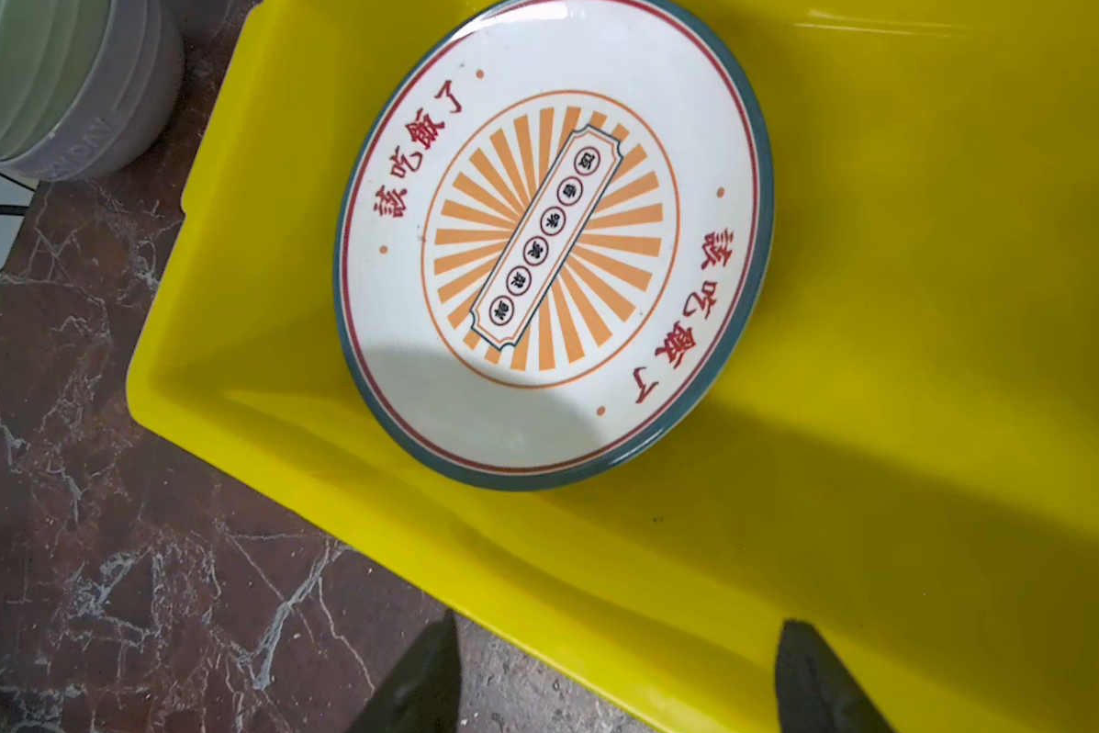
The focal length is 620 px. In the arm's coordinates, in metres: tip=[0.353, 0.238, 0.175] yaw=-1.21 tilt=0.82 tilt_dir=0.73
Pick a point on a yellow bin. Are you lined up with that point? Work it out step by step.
Yellow bin: at (1096, 436)
Going straight down, the gripper lands at: (754, 554)
Offset right in the image ≈ 0.114 m
Offset up in the image ≈ 0.036 m
Image right, in the arm's axes = (cos(yaw), sin(yaw)) = (cos(-1.21), sin(-1.21)) = (0.353, -0.936)
Image up, in the arm's axes = (-sin(yaw), cos(yaw)) = (0.936, 0.353)
Move = offset right × image right + offset up × image up = 0.114 × (0.353, -0.936) + 0.036 × (0.936, 0.353) = (0.074, -0.094) m
New position = tip + move = (0.353, 0.238) + (0.074, -0.094) = (0.427, 0.144) m
Distance to move = √(0.074² + (-0.094)²) = 0.120 m
Lined up (within 0.02 m)? 0.120 ≥ 0.02, so no
